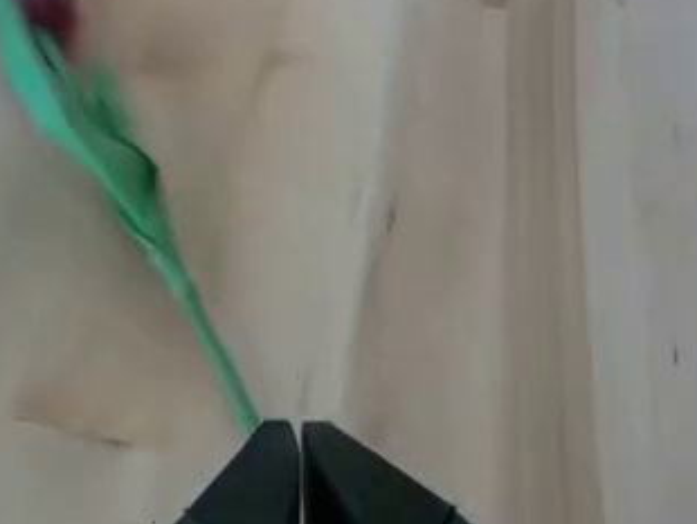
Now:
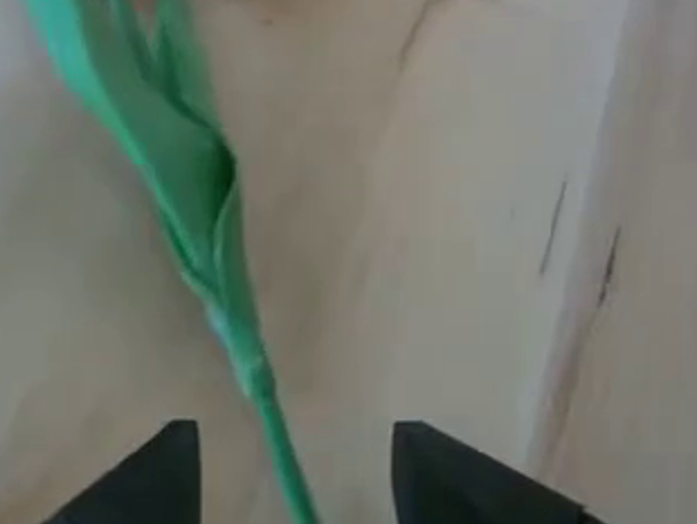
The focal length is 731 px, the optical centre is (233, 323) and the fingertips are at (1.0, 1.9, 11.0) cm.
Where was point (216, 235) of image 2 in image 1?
[151, 209]
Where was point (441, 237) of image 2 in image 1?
[289, 210]
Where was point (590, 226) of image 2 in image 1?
[378, 191]
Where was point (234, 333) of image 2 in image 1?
[168, 265]
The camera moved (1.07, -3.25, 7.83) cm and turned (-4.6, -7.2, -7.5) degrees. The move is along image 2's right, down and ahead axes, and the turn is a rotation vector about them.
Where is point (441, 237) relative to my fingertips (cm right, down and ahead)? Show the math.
Match in image 1: (289, 210)
Lens distortion: small
Without the rotation = (289, 210) rotated by (4.6, 7.2, 7.5) degrees = (403, 161)
Parallax in y = 161 − 237 = -76 px
Pixels from centre = 161 − 323 = -162 px
Depth = (focal length × move down − pixels from centre × move ahead) ÷ parallax = (731 × (-3.25) − (-162) × 7.83) ÷ (-76) = (-2375.75 − (-1268.46)) ÷ (-76) = -1107.29 ÷ (-76) = 14.6 cm
Right of the camera = (x − centre x) × depth ÷ focal length = (441 − 233) × 14.6 ÷ 731 = 4.2 cm
Down from the camera = (y − centre y) × depth ÷ focal length = (237 − 323) × 14.6 ÷ 731 = -1.7 cm
From the fingertips = (right, down, depth) − fingertips = (4.2, -1.7, 14.6) − (1.0, 1.9, 11.0) = (3.2, -3.6, 3.6) cm
Would closing now pinch that exact spot? no
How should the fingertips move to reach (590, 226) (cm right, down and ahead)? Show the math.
Match in image 1: (378, 191)
Lens distortion: small
Without the rotation = (378, 191) rotated by (4.6, 7.2, 7.5) degrees = (501, 151)
Parallax in x = 501 − 590 = -89 px
Pixels from centre = 501 − 233 = 268 px
Depth = (focal length × move right − pixels from centre × move ahead) ÷ parallax = (731 × 1.07 − 268 × 7.83) ÷ (-89) = (782.17 − 2098.44) ÷ (-89) = -1316.27 ÷ (-89) = 14.8 cm
Right of the camera = (x − centre x) × depth ÷ focal length = (590 − 233) × 14.8 ÷ 731 = 7.2 cm
Down from the camera = (y − centre y) × depth ÷ focal length = (226 − 323) × 14.8 ÷ 731 = -2.0 cm
From the fingertips = (right, down, depth) − fingertips = (7.2, -2.0, 14.8) − (1.0, 1.9, 11.0) = (6.2, -3.9, 3.8) cm
Would closing now pinch that exact spot? no
